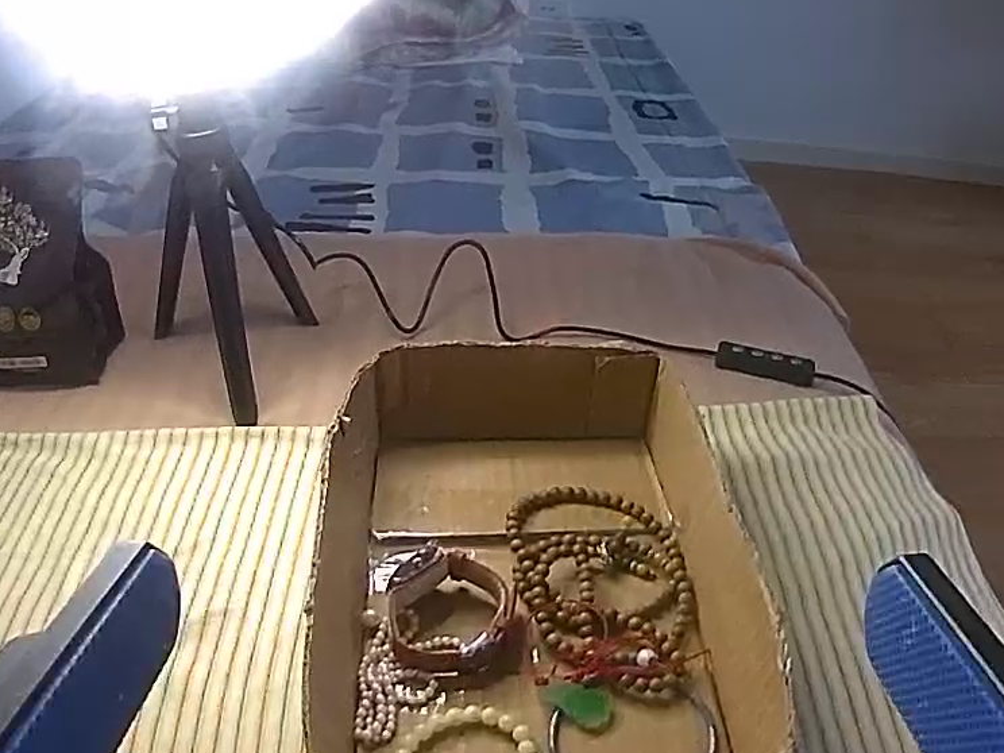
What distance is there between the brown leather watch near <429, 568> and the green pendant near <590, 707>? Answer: 9.6 cm.
